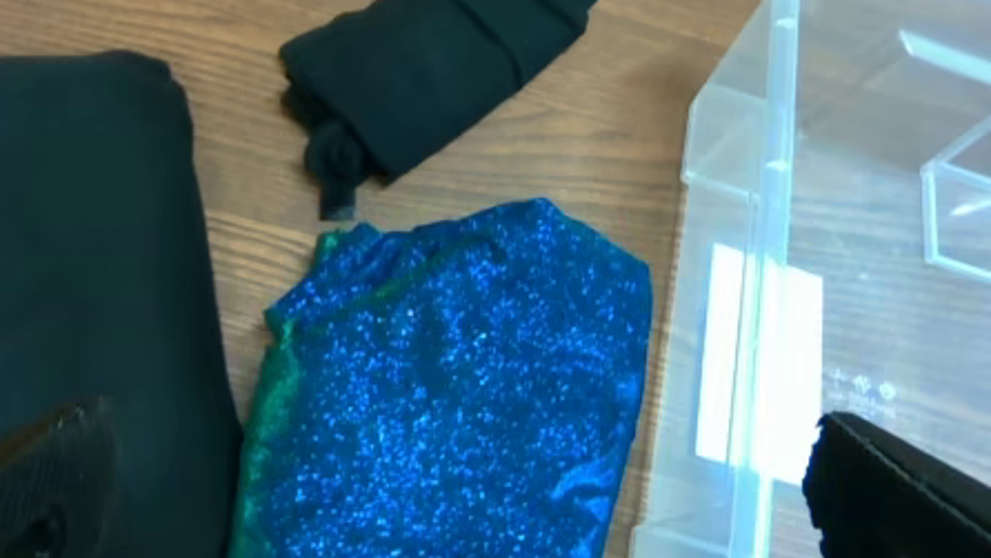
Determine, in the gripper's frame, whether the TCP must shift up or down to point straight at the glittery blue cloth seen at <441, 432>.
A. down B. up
A

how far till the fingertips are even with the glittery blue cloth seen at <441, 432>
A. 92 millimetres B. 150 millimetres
B

